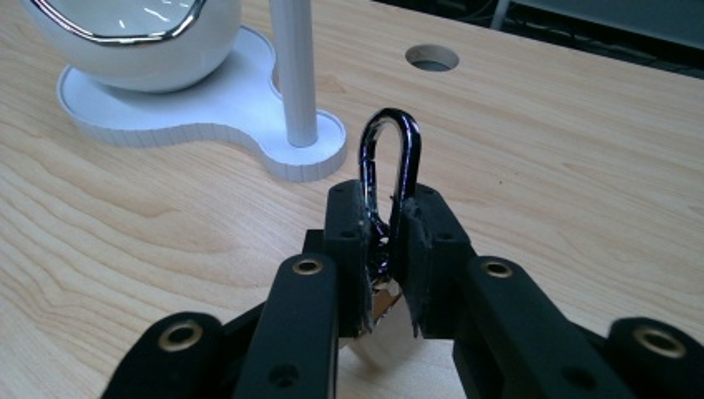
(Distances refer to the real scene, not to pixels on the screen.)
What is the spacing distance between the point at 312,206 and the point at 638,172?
0.729 ft

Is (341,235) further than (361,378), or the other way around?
(361,378)

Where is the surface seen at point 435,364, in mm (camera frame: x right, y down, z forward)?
(39, 76, 164)

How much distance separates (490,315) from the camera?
0.200 feet

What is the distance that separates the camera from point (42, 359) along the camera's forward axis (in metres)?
0.162

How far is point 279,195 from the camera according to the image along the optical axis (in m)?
0.226

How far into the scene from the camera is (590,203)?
0.226 metres

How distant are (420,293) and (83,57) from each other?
25.1 centimetres

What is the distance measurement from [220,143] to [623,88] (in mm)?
337

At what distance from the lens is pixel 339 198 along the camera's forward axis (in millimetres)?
102

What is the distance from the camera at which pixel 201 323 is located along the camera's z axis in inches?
2.43

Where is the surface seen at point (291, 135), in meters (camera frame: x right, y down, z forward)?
(-0.039, -0.041, 0.232)

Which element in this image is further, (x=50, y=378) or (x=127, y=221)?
(x=127, y=221)

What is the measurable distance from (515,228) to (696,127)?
195 mm

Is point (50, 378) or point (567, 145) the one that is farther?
point (567, 145)

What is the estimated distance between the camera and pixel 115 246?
20.0 centimetres

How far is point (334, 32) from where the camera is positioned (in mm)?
364

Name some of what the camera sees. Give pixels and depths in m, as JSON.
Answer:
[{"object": "white stand", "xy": [249, 107], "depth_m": 0.261}]
